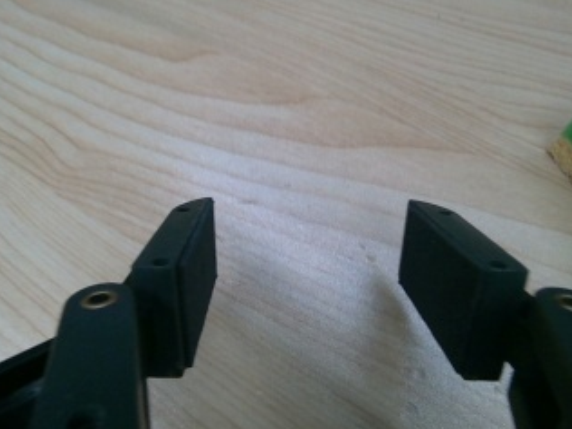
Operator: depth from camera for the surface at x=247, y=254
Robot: 4.8 in.
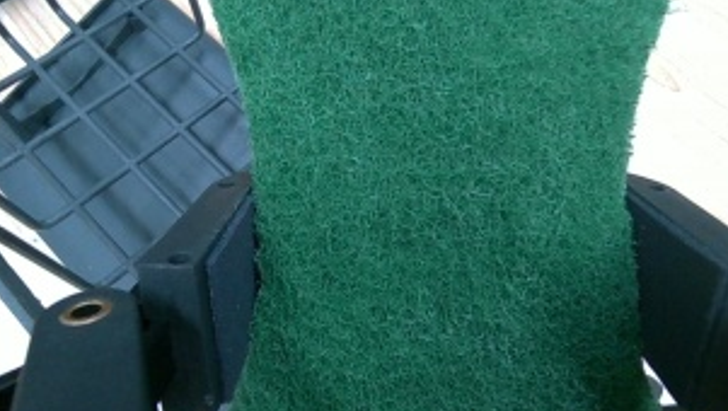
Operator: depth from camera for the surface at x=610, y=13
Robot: 2.9 in.
